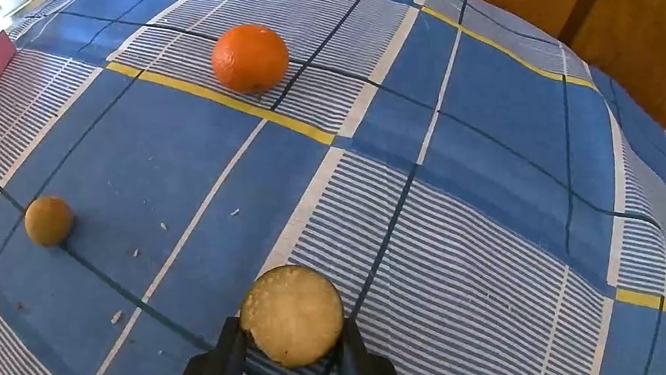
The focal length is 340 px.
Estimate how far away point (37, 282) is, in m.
0.130
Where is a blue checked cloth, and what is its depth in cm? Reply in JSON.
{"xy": [492, 236], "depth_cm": 13.6}
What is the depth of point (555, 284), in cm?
12.6
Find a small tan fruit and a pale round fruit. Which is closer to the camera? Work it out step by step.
Small tan fruit: at (48, 220), depth ≈ 12.4 cm
Pale round fruit: at (292, 315), depth ≈ 10.4 cm
Compare the depths: 10.4 < 12.4
Closer to the camera: pale round fruit
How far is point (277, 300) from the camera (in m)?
0.106
